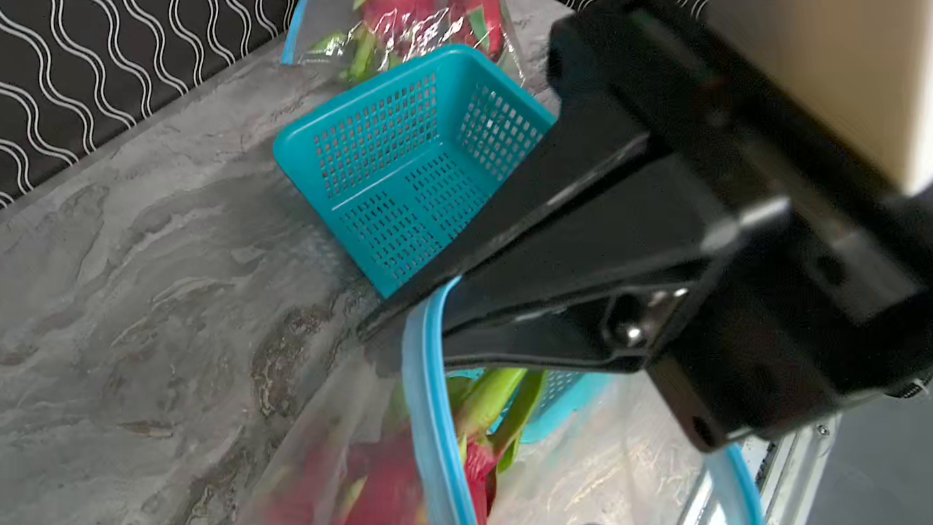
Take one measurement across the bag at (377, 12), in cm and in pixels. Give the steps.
Physical size ≈ 27.5 cm
Opposite edges: (294, 13), (508, 12)
Size in pixels = sqrt((508 - 294)^2 + (13 - 12)^2) = 214 px
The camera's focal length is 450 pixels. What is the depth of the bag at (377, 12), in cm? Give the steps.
Depth = focal length * physical size / size in pixels = 450 * 27.5 / 214 = 57.8 cm
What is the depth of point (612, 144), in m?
0.097
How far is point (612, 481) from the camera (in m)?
0.417
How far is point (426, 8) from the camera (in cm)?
57.4
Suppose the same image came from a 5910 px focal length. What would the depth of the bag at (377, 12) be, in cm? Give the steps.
Depth = focal length * physical size / size in pixels = 5910 * 27.5 / 214 = 759.5 cm
